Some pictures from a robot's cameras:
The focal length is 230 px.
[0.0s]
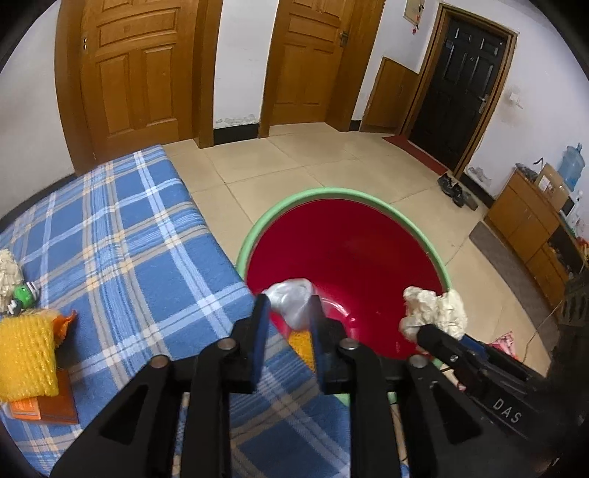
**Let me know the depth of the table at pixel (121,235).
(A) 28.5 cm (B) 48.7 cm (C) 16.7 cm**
(C)

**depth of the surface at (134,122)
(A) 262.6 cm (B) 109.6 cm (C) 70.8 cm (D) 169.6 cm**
(B)

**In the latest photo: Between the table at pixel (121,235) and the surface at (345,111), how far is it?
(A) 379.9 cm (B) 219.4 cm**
(B)

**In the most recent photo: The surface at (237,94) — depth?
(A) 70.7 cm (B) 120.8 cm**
(B)

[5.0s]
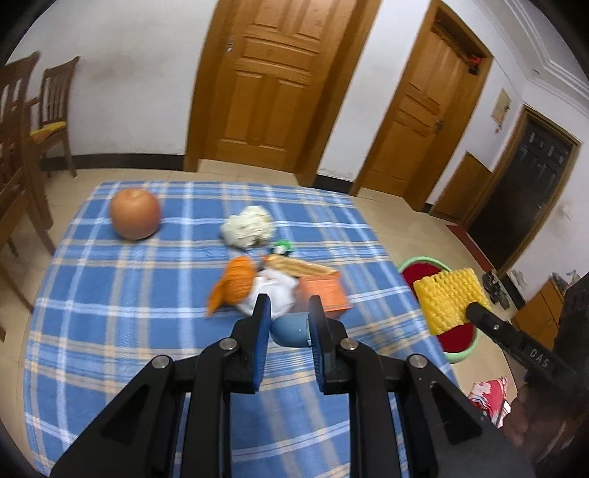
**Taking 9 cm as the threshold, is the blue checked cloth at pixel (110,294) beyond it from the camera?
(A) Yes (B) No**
(A)

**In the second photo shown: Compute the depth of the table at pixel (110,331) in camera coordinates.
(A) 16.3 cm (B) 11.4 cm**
(A)

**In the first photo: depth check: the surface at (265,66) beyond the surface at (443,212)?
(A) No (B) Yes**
(A)

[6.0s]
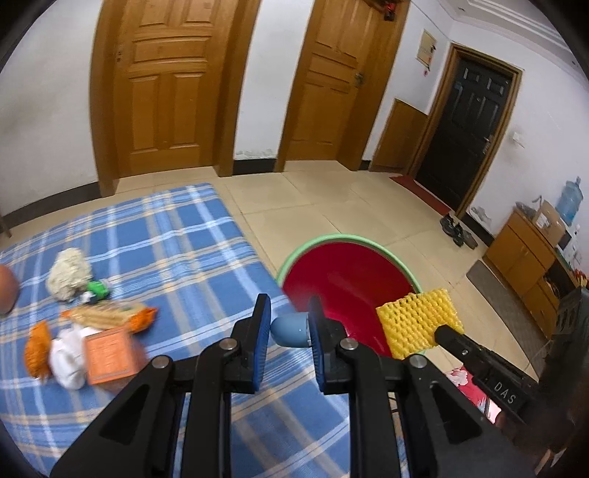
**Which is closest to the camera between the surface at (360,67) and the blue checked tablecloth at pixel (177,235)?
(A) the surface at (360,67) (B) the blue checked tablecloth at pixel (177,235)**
(B)

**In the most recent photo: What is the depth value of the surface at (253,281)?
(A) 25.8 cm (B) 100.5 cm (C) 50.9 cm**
(A)

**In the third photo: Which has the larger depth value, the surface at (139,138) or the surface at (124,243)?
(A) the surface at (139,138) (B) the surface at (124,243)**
(A)

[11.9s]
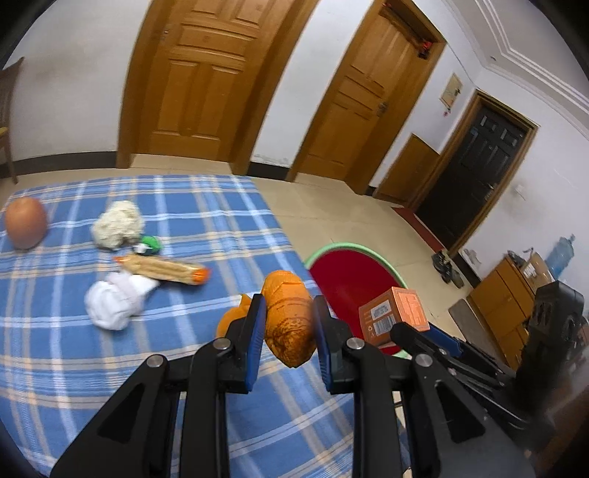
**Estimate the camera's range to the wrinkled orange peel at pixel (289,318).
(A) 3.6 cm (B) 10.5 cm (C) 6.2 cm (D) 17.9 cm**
(B)

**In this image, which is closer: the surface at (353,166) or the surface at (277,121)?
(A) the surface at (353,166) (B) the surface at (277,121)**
(B)

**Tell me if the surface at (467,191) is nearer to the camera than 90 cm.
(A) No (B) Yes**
(A)

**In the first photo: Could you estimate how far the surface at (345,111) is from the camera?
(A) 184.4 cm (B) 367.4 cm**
(A)

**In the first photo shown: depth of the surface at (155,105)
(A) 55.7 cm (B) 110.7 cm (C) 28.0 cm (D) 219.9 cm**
(B)

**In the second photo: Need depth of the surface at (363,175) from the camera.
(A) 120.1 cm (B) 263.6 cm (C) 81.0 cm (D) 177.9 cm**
(D)

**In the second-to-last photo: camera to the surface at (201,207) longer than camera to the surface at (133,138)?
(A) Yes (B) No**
(B)

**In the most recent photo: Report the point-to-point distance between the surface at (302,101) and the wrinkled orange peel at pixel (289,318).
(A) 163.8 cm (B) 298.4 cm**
(A)

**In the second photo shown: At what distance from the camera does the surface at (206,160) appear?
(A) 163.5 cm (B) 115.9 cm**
(A)

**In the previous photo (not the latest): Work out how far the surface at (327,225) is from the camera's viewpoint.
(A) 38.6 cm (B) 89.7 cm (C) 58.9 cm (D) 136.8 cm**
(D)

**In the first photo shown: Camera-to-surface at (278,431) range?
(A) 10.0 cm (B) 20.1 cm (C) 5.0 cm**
(A)

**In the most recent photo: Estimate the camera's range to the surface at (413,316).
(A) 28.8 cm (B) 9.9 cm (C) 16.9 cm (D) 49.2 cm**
(C)

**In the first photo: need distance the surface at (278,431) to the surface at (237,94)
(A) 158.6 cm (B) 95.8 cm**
(A)

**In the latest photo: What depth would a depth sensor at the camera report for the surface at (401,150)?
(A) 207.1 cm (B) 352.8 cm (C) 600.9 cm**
(A)

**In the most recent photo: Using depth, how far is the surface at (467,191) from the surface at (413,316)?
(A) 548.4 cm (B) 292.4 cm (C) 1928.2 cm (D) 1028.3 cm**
(B)

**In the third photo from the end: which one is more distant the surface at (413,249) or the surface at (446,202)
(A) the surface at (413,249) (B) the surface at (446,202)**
(B)

